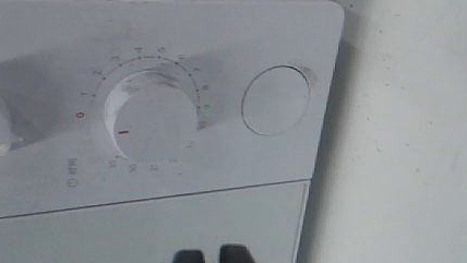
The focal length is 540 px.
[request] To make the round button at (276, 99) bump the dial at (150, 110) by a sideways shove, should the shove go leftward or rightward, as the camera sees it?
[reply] leftward
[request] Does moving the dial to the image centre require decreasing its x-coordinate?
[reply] no
